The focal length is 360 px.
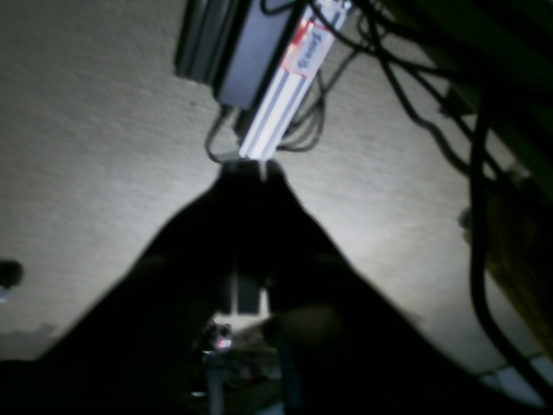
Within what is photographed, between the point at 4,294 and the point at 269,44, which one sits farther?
the point at 4,294

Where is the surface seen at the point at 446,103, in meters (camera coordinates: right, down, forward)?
(0.326, -0.199, 0.715)

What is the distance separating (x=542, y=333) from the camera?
80.7 centimetres

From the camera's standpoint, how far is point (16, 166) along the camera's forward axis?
2.218 feet

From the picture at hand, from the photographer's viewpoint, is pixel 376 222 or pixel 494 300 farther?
pixel 494 300

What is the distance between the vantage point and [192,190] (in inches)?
30.86

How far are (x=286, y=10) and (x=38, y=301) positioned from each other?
109.3 centimetres

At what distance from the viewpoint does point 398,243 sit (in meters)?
1.062

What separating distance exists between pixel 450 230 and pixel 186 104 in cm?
80.7

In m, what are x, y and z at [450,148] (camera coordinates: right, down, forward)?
(0.377, -0.128, 0.806)

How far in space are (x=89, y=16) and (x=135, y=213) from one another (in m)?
0.429

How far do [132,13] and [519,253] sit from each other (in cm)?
92.4

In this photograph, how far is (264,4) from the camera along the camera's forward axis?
478 mm

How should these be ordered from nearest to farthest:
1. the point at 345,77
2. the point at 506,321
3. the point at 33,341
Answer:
1. the point at 345,77
2. the point at 33,341
3. the point at 506,321

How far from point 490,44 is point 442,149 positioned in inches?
24.78

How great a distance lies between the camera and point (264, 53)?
527 millimetres

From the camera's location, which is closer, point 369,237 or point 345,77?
point 345,77

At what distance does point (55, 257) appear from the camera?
0.899m

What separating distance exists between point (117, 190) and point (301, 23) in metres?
0.509

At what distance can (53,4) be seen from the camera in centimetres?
48.6

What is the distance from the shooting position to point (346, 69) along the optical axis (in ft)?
2.101

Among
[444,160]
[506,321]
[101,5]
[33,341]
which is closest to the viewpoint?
[101,5]

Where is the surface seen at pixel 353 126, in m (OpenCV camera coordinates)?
(0.154, -0.164, 0.735)
